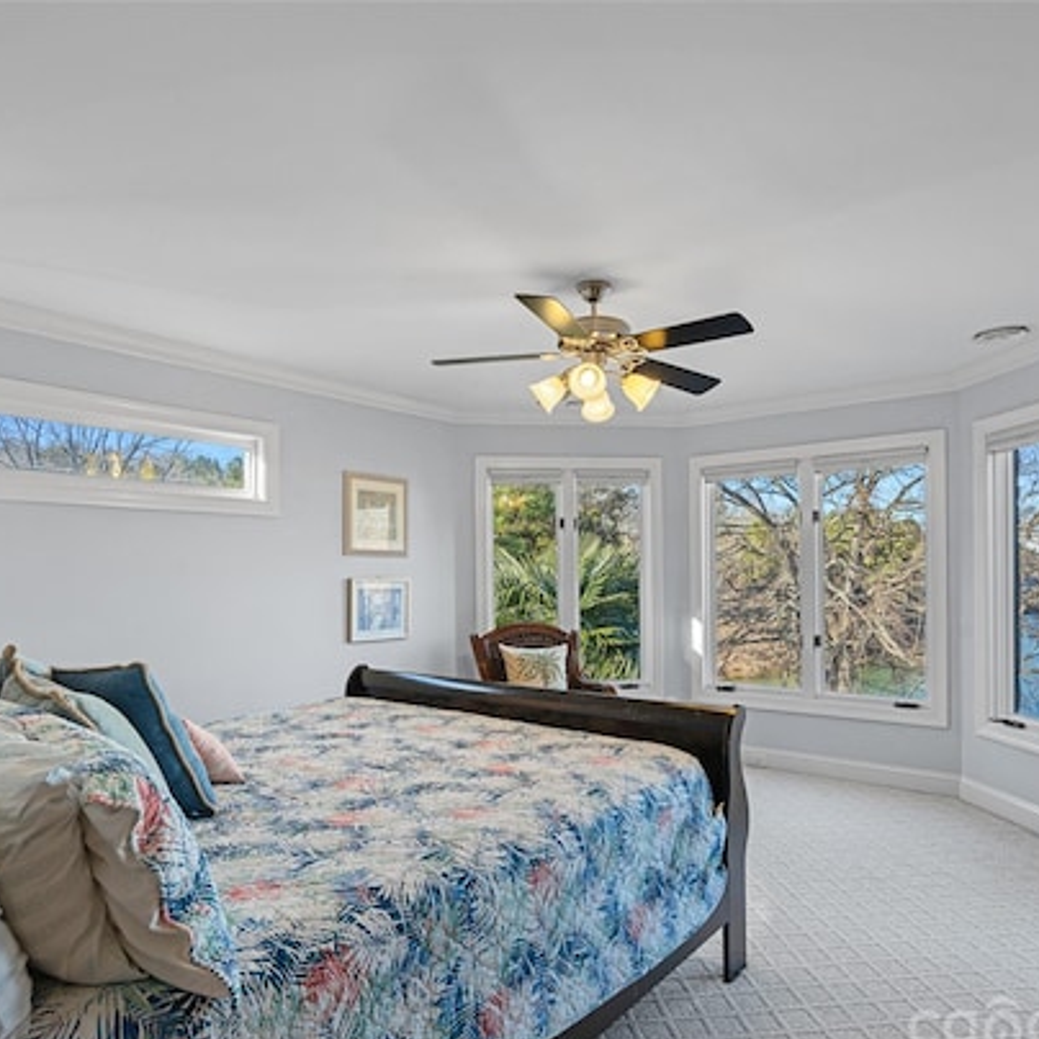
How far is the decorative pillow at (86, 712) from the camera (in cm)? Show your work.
Endpoints: (0, 687), (164, 774)
Real span ≈ 43.0 cm
Span in pixels = √((164 - 0)² + (774 - 687)²) = 186 px
Focal length ≈ 870 px
Depth = focal length · real span / span in pixels = 870 · 43.0 / 186 = 201.1 cm
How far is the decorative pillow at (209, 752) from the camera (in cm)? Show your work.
Endpoints: (188, 719), (227, 785)
Real span ≈ 21.3 cm
Span in pixels = √((227 - 188)² + (785 - 719)²) = 77 px
Depth = focal length · real span / span in pixels = 870 · 21.3 / 77 = 240.7 cm
